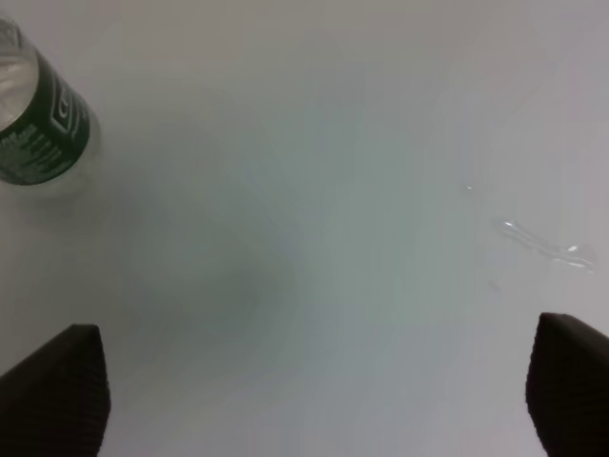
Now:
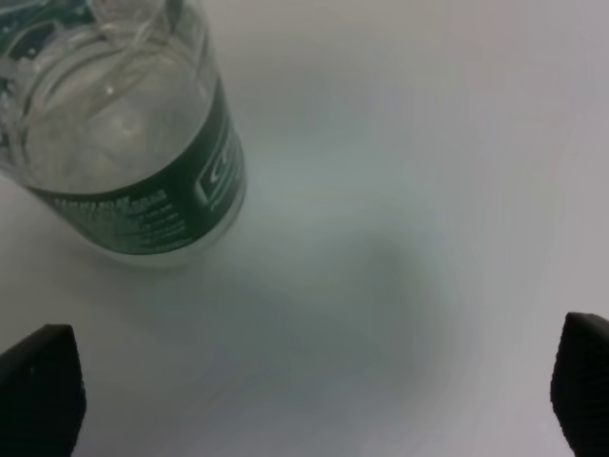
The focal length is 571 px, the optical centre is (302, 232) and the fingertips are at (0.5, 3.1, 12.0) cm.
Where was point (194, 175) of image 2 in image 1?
[47, 113]
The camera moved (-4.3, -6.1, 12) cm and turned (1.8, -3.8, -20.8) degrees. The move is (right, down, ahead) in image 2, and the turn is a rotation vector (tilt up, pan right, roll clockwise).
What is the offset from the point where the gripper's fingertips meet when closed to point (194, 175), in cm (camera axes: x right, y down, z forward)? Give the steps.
Same point in image 1: (47, 113)
Lens distortion: small
With the camera's turn undone = (47, 113) rotated by (-1.8, 3.8, 20.8) degrees = (145, 61)
Disparity in y = 61 - 175 = -114 px
Pixels from centre = 61 - 232 = -171 px
Depth = (focal length * move down - pixels from centre * move ahead) / disparity = (571 * (-6.1) - (-171) * 12) / (-114) = (-3483.1 - (-2052)) / (-114) = -1431.1 / (-114) = 12.6 cm
Right of the camera = (x - centre x) * depth / focal length = (194 - 302) * 12.6 / 571 = -2.4 cm
Down from the camera = (y - centre y) * depth / focal length = (175 - 232) * 12.6 / 571 = -1.3 cm
Offset = (right, down, depth) - fingertips = (-2.4, -1.3, 12.6) - (0.5, 3.1, 12.0) = (-2.9, -4.4, 0.6) cm
Between the fingers? no
